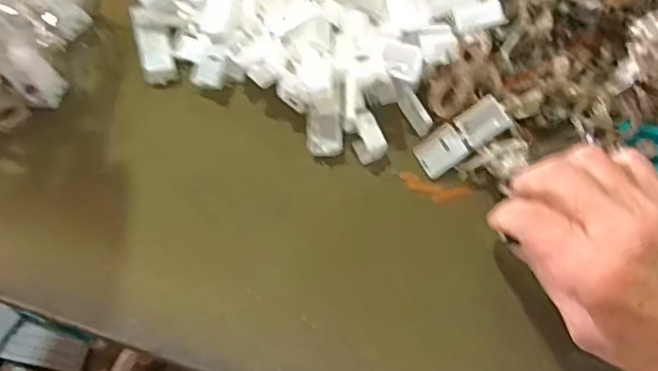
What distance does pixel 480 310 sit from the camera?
34.7 centimetres

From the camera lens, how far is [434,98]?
1.197 feet

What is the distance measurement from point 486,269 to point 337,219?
0.290ft

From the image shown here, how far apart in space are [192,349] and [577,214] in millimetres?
205

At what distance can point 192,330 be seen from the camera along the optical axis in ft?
1.11

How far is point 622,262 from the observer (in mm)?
259

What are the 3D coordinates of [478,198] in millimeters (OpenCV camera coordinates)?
(86, 8, 360)

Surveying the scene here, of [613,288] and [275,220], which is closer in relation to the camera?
[613,288]

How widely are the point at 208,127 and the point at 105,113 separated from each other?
62 mm

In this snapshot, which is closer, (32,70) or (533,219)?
(533,219)

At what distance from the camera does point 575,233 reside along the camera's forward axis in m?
0.28

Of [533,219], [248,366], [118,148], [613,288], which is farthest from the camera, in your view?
[118,148]

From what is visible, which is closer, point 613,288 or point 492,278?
point 613,288

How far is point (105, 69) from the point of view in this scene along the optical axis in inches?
15.14

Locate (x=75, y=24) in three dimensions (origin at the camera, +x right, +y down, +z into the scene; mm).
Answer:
(-152, -96, 374)

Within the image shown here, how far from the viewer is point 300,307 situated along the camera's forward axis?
0.34 meters

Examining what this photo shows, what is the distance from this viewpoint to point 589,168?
29.4 cm

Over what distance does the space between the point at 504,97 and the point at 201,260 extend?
0.647 feet

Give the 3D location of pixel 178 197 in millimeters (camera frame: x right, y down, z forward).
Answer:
(-88, 7, 365)

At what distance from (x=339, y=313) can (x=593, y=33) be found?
0.740ft

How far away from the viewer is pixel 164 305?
0.34m

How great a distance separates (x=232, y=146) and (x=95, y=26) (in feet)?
0.39

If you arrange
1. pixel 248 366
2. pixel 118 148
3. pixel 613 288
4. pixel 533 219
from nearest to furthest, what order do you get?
1. pixel 613 288
2. pixel 533 219
3. pixel 248 366
4. pixel 118 148
